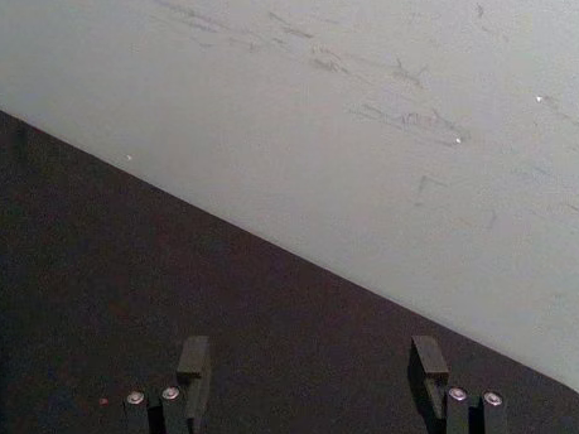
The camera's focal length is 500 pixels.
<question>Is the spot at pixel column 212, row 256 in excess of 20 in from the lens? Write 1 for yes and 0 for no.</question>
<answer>0</answer>
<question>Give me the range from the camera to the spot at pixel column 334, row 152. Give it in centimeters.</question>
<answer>41.2 cm</answer>
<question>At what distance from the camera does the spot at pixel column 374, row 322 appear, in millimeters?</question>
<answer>402 mm</answer>
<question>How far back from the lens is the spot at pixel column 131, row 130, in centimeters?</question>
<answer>45.8 cm</answer>
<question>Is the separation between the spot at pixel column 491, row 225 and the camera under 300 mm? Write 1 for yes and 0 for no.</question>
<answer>0</answer>
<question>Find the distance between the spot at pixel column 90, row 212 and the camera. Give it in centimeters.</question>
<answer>39.2 cm</answer>
